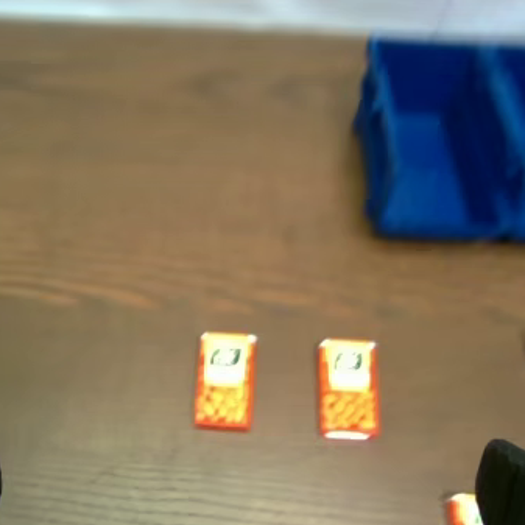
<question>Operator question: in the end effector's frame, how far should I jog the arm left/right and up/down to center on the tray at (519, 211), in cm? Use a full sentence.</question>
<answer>The in-plane displacement from the gripper axis to the tray at (519, 211) amounts to 20 cm to the right and 4 cm down.</answer>
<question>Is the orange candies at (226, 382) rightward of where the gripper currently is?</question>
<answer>No.</answer>
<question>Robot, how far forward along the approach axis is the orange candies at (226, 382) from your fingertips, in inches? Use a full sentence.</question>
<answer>Depth-wise, along the approach, the orange candies at (226, 382) lies in front of the fingers by 8 in.</answer>
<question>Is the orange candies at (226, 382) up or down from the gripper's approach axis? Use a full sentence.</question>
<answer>To aim directly at the orange candies at (226, 382), the end effector must shift, in its own frame, down.</answer>
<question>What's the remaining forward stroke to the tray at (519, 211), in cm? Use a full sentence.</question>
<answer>Moving straight along its axis, the tool tip reaches the level of the tray at (519, 211) after 30 cm.</answer>
